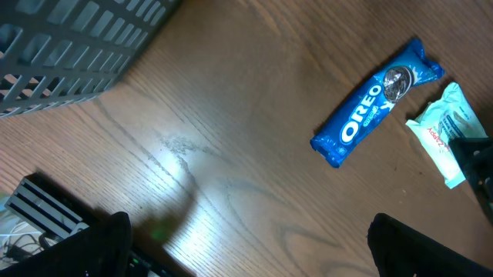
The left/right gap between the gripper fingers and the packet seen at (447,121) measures 29 cm to the right.
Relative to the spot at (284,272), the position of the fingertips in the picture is higher.
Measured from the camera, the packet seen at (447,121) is 35 cm away.
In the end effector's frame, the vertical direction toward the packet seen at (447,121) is down.
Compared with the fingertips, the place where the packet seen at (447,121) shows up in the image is higher.
